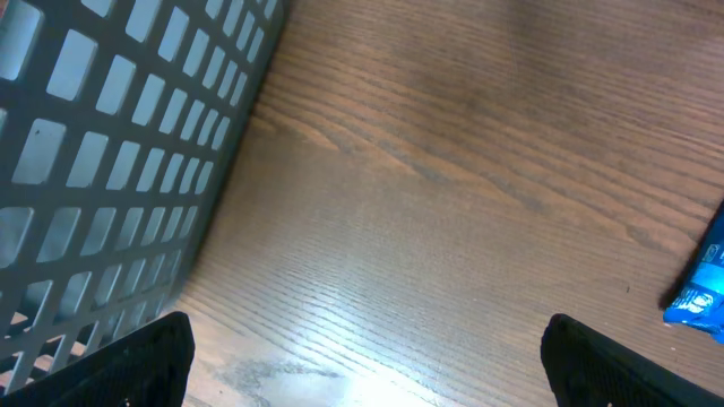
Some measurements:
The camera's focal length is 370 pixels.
Determine the left-right offset of the blue packet at x=695, y=310 from the fingertips.
0.242 metres to the right
gripper pushed 0.07 metres where it points... still short of the blue packet at x=695, y=310? (Y/N)
Y
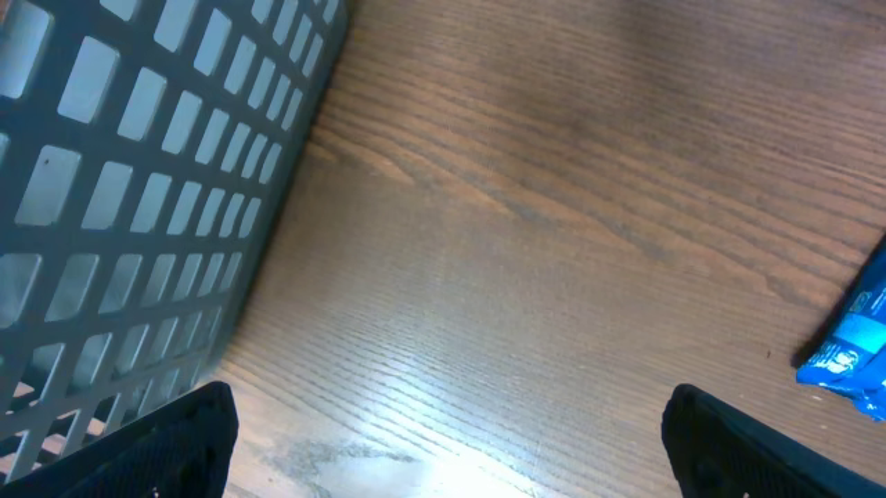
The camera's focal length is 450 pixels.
Determine the left-right offset of the blue packet at x=845, y=367 from the fingertips.
0.238 metres to the right
gripper pushed 0.3 metres where it points... still short of the blue packet at x=845, y=367? (Y/N)
N
